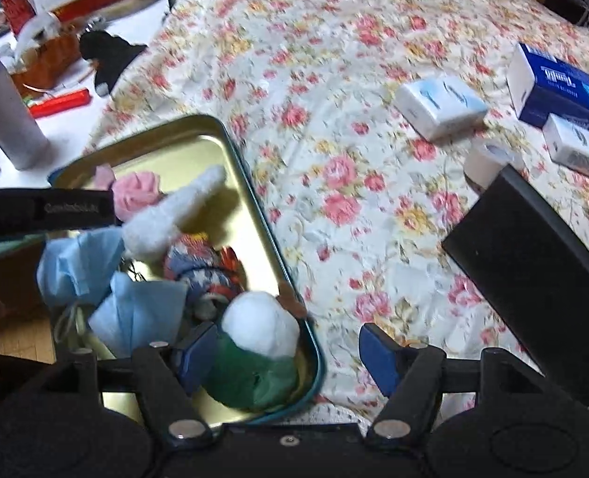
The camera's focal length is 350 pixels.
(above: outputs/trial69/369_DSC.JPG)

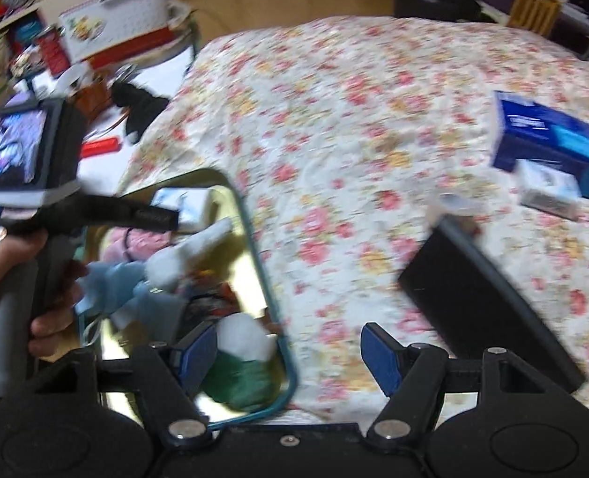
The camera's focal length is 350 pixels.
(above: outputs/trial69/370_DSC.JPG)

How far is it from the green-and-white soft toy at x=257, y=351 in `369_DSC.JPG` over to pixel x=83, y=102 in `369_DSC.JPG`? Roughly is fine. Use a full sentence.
The segment joining the green-and-white soft toy at x=257, y=351 in `369_DSC.JPG` and pixel x=83, y=102 in `369_DSC.JPG` has a length of 17 inches.

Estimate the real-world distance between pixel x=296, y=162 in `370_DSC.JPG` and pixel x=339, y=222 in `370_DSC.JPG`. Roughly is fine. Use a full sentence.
distance from pixel x=296, y=162 in `370_DSC.JPG` to pixel x=339, y=222 in `370_DSC.JPG` is roughly 4 inches

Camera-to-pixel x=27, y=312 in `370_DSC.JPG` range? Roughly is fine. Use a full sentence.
Seen from the camera, pixel x=27, y=312 in `370_DSC.JPG` lies at a depth of 6 inches.

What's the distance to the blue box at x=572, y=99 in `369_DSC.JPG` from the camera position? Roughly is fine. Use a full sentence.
The camera's distance to the blue box at x=572, y=99 in `369_DSC.JPG` comes out to 9 inches.

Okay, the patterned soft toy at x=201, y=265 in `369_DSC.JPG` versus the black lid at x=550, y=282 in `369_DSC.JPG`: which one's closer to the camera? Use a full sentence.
From the camera's viewpoint, the closer of the patterned soft toy at x=201, y=265 in `369_DSC.JPG` and the black lid at x=550, y=282 in `369_DSC.JPG` is the black lid.

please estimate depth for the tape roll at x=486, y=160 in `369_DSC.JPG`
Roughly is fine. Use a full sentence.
Looking through the camera, the tape roll at x=486, y=160 in `369_DSC.JPG` is about 9 inches away.

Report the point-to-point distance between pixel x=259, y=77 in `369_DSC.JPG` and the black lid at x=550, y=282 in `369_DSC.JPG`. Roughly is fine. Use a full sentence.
Pixel x=259, y=77 in `369_DSC.JPG` and the black lid at x=550, y=282 in `369_DSC.JPG` are 12 inches apart.

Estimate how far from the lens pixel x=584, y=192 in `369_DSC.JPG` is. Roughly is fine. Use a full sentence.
Seen from the camera, pixel x=584, y=192 in `369_DSC.JPG` lies at a depth of 9 inches.

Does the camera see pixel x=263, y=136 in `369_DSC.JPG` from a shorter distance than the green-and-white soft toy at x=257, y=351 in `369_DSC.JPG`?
no

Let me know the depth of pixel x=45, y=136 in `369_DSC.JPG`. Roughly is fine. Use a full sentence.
The depth of pixel x=45, y=136 in `369_DSC.JPG` is 15 inches.

